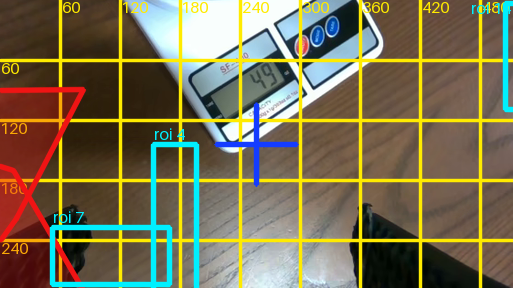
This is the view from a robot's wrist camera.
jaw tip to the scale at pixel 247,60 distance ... 0.136 meters
